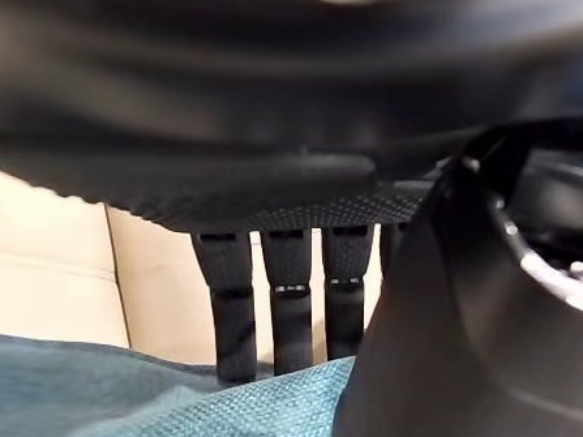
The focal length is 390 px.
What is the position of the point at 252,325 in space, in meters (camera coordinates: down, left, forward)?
(0.036, 0.013, 0.131)

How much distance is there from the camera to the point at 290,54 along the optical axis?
0.176 feet

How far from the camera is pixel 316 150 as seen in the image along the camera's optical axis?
0.065 meters

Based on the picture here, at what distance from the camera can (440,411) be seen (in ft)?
0.183

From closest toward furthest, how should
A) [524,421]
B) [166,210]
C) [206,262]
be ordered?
[524,421] → [166,210] → [206,262]

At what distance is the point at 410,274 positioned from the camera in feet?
0.208

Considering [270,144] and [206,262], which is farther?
[206,262]

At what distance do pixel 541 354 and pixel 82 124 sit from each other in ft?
0.231

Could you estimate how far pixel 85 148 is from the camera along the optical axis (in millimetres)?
66

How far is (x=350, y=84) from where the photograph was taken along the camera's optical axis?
5.6 cm

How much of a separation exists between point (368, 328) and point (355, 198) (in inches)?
1.02

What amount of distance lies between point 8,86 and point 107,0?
1.9 cm

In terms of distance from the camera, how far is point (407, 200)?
0.078m

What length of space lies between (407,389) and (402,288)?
17mm

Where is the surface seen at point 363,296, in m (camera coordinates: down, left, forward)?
(0.026, -0.023, 0.126)

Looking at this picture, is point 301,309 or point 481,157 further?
point 301,309

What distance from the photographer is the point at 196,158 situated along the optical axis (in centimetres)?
6.8

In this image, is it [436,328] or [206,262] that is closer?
[436,328]

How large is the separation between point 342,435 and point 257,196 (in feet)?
0.172

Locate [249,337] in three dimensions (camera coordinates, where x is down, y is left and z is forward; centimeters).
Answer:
(4.0, 1.4, 13.0)

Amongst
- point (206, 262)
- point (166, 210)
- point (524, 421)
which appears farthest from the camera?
point (206, 262)

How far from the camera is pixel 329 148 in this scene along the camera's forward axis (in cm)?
6.5

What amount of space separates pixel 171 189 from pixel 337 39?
0.040m
